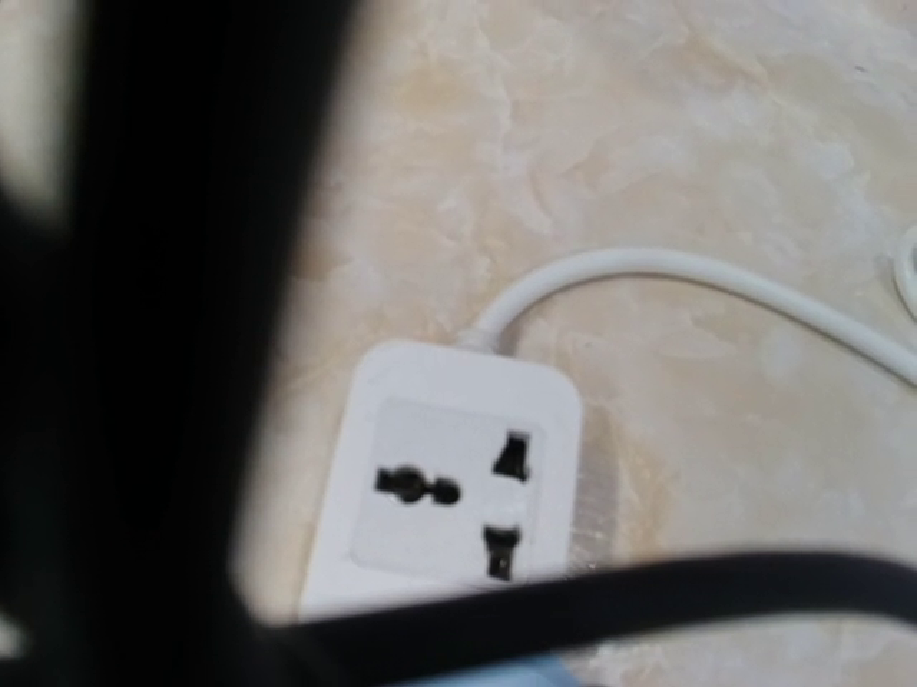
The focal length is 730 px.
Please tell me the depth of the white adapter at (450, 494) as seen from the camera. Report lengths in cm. 14.0
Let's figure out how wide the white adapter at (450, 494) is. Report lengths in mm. 48
